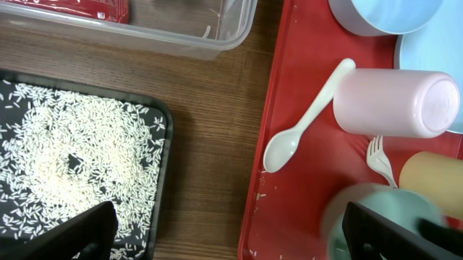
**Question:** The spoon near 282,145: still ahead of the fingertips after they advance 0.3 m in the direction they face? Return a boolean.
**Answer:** False

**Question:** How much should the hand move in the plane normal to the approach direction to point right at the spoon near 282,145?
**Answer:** Right: 0.057 m; down: 0.058 m.

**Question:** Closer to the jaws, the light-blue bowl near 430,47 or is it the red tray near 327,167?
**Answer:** The red tray.

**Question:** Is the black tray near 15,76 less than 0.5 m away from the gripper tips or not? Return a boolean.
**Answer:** True

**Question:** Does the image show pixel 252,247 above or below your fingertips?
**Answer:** Below.

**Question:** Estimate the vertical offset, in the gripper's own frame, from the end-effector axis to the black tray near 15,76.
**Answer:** Up: 0.023 m.

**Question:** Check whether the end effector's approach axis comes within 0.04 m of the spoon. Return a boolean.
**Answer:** False

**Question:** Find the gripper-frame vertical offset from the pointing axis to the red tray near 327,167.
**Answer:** Down: 0.092 m.

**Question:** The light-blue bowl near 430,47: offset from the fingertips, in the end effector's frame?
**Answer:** Right: 0.246 m; up: 0.039 m; forward: 0.235 m.

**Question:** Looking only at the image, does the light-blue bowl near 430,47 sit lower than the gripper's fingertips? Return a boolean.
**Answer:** False.

